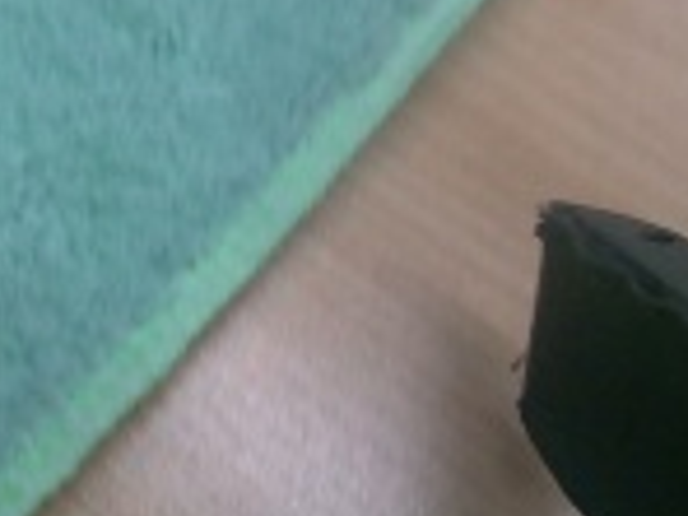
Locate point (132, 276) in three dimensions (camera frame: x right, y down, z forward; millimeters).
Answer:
(-25, 2, 115)

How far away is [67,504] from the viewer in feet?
0.344

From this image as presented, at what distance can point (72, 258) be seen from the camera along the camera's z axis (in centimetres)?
11.5

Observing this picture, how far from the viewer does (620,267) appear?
0.088 m

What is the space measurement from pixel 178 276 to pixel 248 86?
0.028m

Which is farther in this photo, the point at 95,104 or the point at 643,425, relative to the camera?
the point at 95,104

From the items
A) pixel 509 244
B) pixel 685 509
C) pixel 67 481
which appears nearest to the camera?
pixel 685 509

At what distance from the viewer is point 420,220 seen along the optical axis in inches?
4.93

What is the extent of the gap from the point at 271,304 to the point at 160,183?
0.020 metres

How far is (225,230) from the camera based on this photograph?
0.393 ft

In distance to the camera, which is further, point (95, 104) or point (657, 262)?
point (95, 104)

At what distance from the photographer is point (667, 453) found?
82 millimetres

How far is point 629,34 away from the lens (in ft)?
0.463

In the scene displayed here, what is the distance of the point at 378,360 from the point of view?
117 millimetres

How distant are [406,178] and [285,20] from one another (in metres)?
0.027

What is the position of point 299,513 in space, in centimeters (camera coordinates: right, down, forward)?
(-0.5, 2.7, 10.9)

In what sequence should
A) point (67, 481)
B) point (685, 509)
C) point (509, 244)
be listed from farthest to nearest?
point (509, 244) → point (67, 481) → point (685, 509)

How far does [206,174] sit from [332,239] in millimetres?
17

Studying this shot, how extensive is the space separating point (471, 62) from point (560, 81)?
0.011 m

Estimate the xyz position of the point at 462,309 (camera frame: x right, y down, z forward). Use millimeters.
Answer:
(13, 6, 122)

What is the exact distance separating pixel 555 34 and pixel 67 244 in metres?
0.070

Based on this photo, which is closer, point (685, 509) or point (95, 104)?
point (685, 509)

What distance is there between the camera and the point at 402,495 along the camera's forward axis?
112 millimetres
